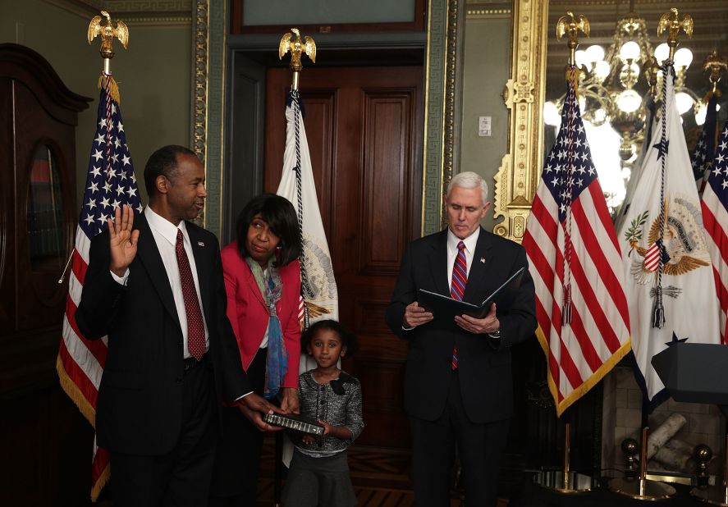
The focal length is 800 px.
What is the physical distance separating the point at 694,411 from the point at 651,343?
0.58m

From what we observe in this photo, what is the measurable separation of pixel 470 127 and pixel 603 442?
76.3 inches

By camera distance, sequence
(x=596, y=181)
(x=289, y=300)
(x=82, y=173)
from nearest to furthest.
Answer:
(x=289, y=300) → (x=596, y=181) → (x=82, y=173)

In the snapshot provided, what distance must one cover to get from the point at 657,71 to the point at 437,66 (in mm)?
1235

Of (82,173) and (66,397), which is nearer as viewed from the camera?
(66,397)

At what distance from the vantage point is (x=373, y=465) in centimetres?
483

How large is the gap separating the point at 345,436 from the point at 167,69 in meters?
2.79

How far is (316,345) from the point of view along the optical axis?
3723 mm

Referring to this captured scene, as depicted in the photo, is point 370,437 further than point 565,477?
Yes

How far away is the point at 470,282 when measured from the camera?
9.92ft

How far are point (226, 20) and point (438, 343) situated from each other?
2.88 m

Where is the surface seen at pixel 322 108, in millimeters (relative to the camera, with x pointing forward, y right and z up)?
(5219, -274, 947)

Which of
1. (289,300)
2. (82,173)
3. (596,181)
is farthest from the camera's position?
(82,173)

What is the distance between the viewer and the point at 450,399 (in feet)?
9.82

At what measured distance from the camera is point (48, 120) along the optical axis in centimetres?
396

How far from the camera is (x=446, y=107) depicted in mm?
4727

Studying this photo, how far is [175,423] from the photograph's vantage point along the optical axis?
2605 mm

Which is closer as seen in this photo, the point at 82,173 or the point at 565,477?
the point at 565,477

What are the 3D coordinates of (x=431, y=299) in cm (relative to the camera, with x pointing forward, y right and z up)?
(277, 23, -16)

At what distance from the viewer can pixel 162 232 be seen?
2.69m

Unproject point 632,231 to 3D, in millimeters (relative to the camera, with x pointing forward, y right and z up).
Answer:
(4105, 1380, 112)

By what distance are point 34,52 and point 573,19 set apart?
8.61 feet

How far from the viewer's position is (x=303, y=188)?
169 inches
